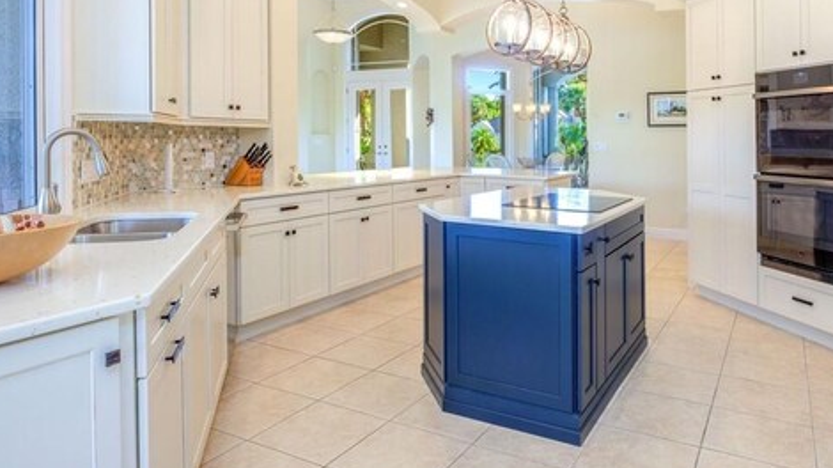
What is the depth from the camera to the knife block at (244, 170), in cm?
397.7
